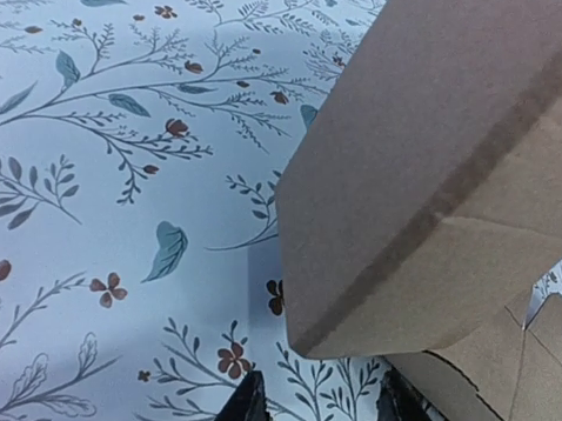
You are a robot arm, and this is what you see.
[request] Please say distance from gripper finger tip until the box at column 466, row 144. (Unit: inches)
[reply] Right now, the box is 2.8 in from the gripper tips.
